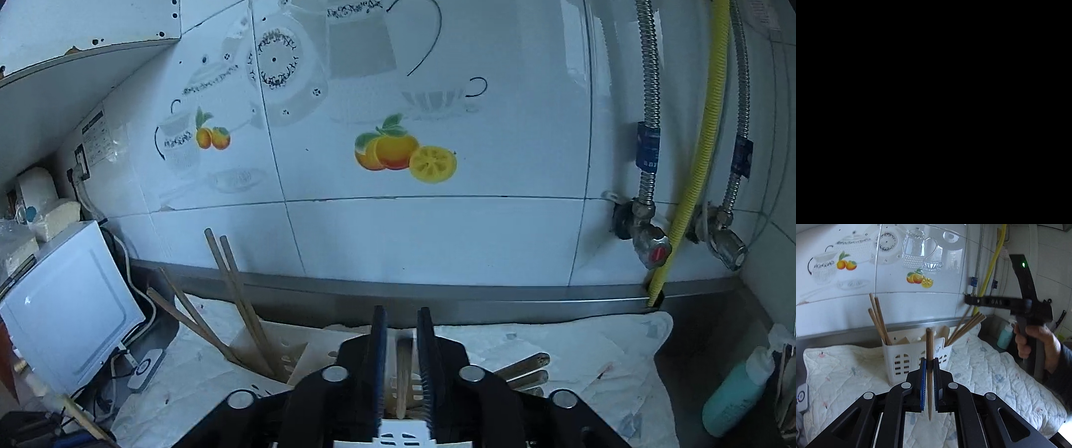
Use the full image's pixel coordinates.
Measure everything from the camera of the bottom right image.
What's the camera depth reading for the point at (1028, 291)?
0.131 meters
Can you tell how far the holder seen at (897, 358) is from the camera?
0.269 meters
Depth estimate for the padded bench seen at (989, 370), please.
0.412 meters
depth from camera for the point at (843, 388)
0.254 meters
